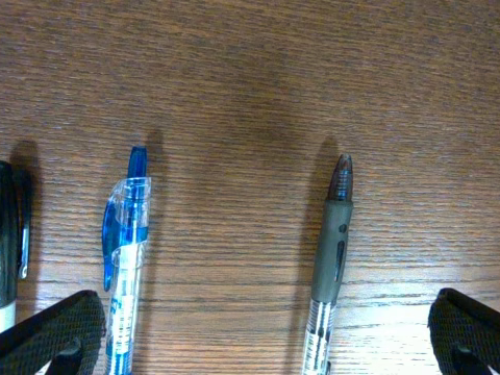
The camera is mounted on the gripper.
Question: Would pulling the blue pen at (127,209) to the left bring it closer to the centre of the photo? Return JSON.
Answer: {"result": "no"}

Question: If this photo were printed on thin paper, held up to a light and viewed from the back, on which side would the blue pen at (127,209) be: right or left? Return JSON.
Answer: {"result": "right"}

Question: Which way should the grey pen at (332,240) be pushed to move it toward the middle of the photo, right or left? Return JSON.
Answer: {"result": "left"}

